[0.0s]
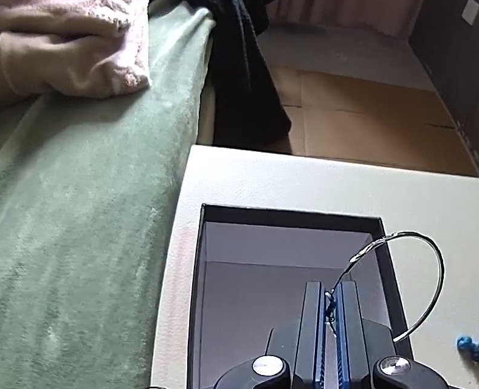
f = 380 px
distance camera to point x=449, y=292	23.5 cm.
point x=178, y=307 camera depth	22.2 cm.
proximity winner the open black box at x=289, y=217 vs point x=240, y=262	The open black box at x=289, y=217.
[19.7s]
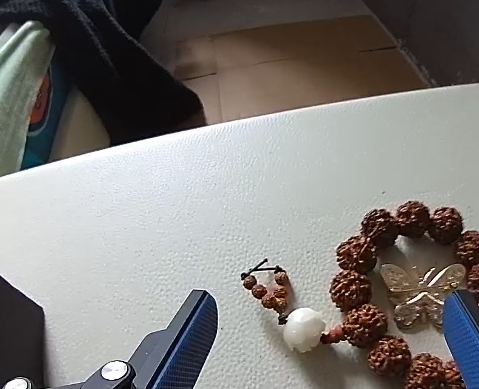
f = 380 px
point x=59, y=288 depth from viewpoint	18.8 cm.
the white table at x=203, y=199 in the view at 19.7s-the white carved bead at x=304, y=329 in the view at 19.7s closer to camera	The white carved bead.
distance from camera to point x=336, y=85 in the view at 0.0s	122.2 cm.
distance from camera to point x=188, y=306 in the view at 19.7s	10.6 cm.
